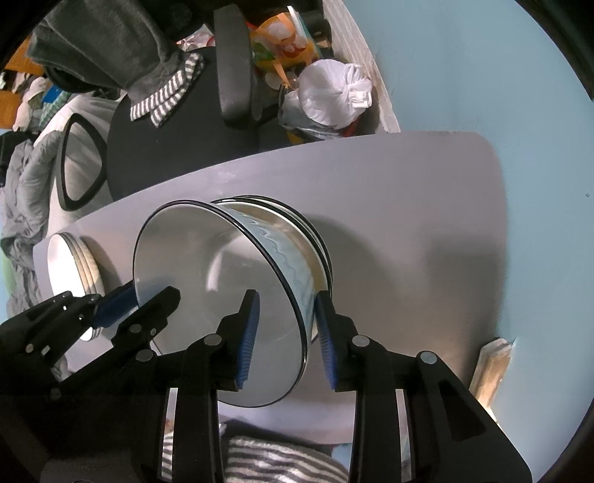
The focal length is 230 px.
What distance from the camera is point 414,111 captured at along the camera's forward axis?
309 mm

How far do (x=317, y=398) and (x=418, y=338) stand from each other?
132 millimetres

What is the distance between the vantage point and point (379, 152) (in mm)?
171

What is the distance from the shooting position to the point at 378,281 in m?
0.187

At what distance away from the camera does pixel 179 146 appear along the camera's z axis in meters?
0.440

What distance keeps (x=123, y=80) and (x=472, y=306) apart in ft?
2.662

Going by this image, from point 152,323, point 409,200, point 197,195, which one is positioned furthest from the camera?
point 197,195

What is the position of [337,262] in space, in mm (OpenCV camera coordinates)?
(43, 20, 191)

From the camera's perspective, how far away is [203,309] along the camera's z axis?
0.154 metres

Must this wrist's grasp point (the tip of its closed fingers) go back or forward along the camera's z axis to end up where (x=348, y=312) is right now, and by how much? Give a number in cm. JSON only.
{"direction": "forward", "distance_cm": 6.7}

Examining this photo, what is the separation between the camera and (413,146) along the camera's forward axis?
0.164 metres

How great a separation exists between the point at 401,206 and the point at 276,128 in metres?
0.598

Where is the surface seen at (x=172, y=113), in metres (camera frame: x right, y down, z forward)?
(-0.268, -0.294, 0.428)

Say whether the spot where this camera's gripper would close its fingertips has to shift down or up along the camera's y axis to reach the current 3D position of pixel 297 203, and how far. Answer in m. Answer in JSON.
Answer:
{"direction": "up", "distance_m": 0.066}

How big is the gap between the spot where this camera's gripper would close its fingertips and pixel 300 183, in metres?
0.102

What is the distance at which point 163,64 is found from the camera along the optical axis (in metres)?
0.365

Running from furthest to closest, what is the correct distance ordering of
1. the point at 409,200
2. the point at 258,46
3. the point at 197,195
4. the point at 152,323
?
1. the point at 258,46
2. the point at 197,195
3. the point at 409,200
4. the point at 152,323

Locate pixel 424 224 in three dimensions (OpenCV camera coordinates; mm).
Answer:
(119, -13, 173)

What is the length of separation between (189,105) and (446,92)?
1.616 ft

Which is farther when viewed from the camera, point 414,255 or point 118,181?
point 118,181

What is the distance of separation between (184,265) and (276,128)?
0.636m

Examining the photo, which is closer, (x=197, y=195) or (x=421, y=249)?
(x=421, y=249)

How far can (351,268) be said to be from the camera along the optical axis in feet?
0.623

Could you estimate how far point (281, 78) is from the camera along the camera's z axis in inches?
21.99

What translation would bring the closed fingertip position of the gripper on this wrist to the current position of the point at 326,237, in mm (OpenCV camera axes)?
(32, -38, 60)

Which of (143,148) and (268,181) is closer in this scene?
(268,181)

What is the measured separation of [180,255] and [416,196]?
0.618 feet
